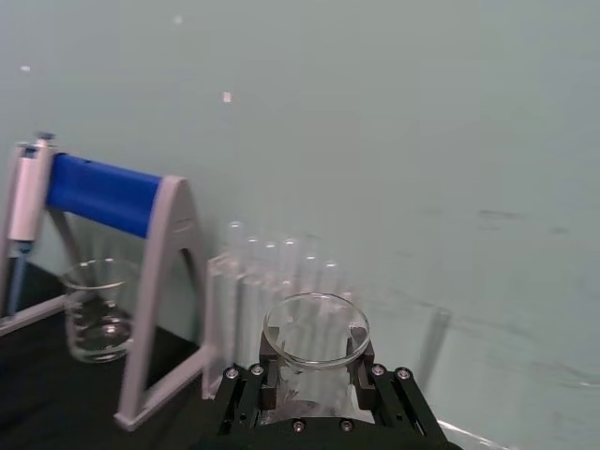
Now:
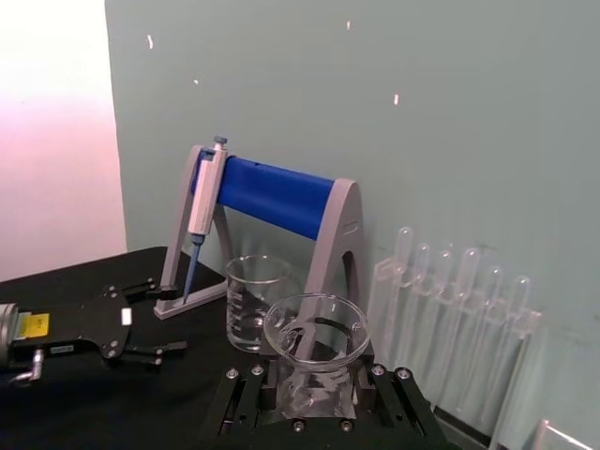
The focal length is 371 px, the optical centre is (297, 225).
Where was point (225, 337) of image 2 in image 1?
[66, 351]
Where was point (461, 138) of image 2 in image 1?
[283, 136]
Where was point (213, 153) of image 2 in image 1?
[36, 150]
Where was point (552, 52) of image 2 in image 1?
[346, 62]
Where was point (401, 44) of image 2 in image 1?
[227, 44]
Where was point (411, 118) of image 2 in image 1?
[240, 116]
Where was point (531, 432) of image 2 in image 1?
hidden
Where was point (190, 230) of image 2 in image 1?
[14, 236]
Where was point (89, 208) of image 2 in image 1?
out of view
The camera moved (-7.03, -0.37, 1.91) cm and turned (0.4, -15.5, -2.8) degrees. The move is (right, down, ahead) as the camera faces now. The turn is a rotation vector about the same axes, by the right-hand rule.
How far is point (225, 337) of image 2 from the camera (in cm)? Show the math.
In image 1: (66, 351)
Lens distortion: small
Without the rotation = (66, 351) rotated by (-0.4, 15.5, 2.8) degrees = (182, 331)
Shift in x = 182 - 225 = -43 px
Pixels from centre = 182 - 297 = -115 px
Depth = (focal length * move right - pixels from centre * move ahead) / shift = (371 * (-7.03) - (-115) * 1.91) / (-43) = (-2608.13 - (-219.65)) / (-43) = -2388.48 / (-43) = 55.5 cm
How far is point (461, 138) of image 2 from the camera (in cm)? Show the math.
In image 1: (283, 136)
Lens distortion: small
Without the rotation = (283, 136) rotated by (-0.4, 15.5, 2.8) degrees = (389, 138)
Shift in x = 389 - 461 = -72 px
Pixels from centre = 389 - 297 = 92 px
Depth = (focal length * move right - pixels from centre * move ahead) / shift = (371 * (-7.03) - 92 * 1.91) / (-72) = (-2608.13 - 175.72) / (-72) = -2783.85 / (-72) = 38.7 cm
